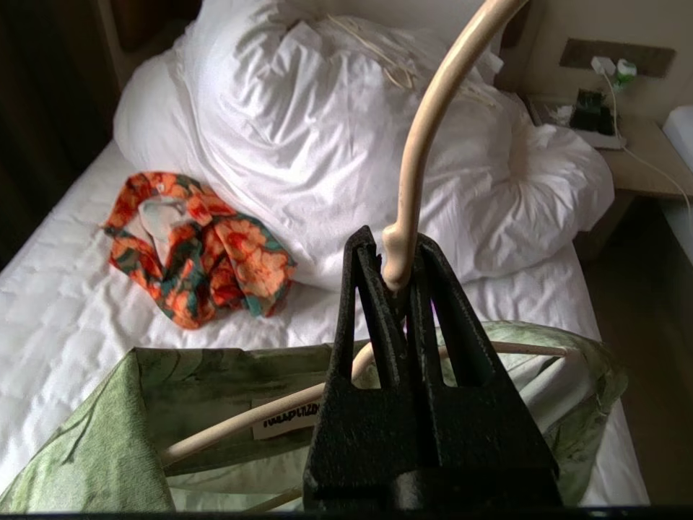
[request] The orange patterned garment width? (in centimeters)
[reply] About 22.9 centimetres across.
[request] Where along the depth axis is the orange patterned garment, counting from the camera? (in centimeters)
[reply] It's roughly 83.3 centimetres from the lens.
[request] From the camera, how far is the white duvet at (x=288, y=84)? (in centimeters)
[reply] Looks like 82.6 centimetres.
